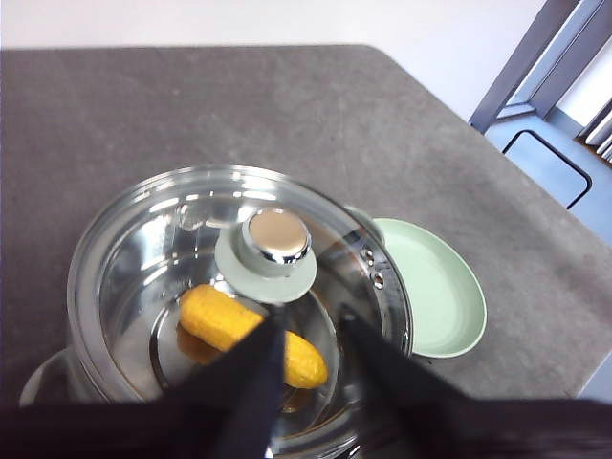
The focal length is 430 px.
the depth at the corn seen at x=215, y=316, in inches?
13.8 inches.
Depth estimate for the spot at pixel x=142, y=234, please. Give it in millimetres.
343 millimetres.
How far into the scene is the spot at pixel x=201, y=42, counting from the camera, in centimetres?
80.8 centimetres.
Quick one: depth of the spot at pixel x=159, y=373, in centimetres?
34.7 centimetres.
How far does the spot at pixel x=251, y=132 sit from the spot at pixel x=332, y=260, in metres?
0.349 metres.
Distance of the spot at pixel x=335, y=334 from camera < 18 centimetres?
No.
